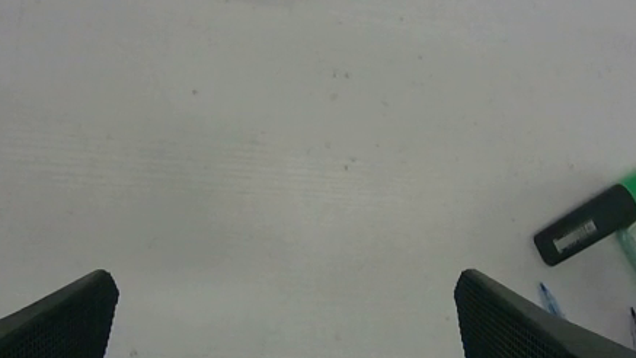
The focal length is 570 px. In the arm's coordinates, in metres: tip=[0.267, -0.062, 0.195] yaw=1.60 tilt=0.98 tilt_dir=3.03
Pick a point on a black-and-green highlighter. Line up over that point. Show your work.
Black-and-green highlighter: at (600, 220)
Where the gripper would land: (222, 293)
Gap right in the image: about 0.247 m
Gap up in the image: about 0.049 m
Image right, in the arm's axes = (cos(yaw), sin(yaw)) = (cos(1.60), sin(1.60)) = (-0.029, 1.000)
Image up, in the arm's axes = (-sin(yaw), cos(yaw)) = (-1.000, -0.029)
Move = gap right * image right + gap up * image up = 0.247 * (-0.029, 1.000) + 0.049 * (-1.000, -0.029) = (-0.056, 0.246) m
New position = tip + move = (0.267, -0.062) + (-0.056, 0.246) = (0.211, 0.184) m
Distance to move = sqrt((-0.056)^2 + 0.246^2) = 0.252 m
Already lined up (within 0.02 m)? 0.252 >= 0.02, so no
